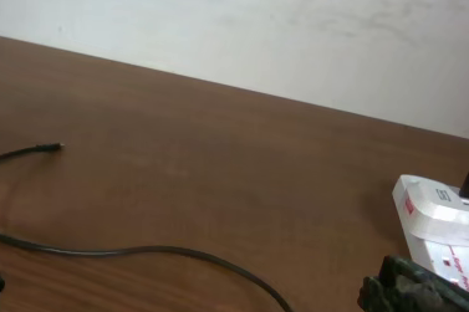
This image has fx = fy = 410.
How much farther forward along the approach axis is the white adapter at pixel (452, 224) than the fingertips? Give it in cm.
roughly 19.0 cm
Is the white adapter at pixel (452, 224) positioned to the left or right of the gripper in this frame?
right
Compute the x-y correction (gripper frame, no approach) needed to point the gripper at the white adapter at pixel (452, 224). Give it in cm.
21.3 cm right and 13.8 cm down
